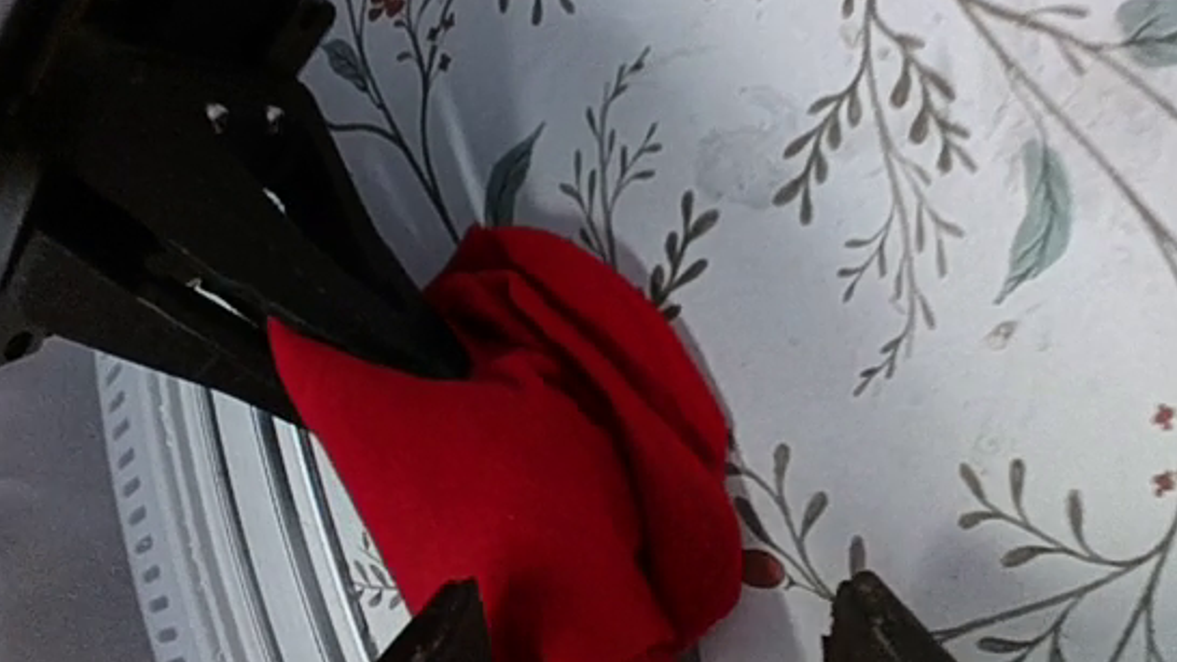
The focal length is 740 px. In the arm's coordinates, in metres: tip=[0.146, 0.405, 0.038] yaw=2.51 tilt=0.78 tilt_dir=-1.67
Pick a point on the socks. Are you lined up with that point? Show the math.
Socks: pixel (550, 488)
Where the gripper would land if it went straight down: (715, 577)
Offset right in the image ≈ -0.017 m
Offset up in the image ≈ 0.017 m
Image right, in the arm's axes = (cos(yaw), sin(yaw)) = (cos(2.51), sin(2.51)) = (-0.807, 0.590)
Image up, in the arm's axes = (-sin(yaw), cos(yaw)) = (-0.590, -0.807)
Move = offset right * image right + offset up * image up = -0.017 * (-0.807, 0.590) + 0.017 * (-0.590, -0.807) = (0.004, -0.024) m
Target = tip + move = (0.146, 0.405) + (0.004, -0.024) = (0.150, 0.381) m
Length of the move = sqrt(0.004^2 + (-0.024)^2) = 0.024 m
Lined up (within 0.02 m)? 0.024 >= 0.02, so no
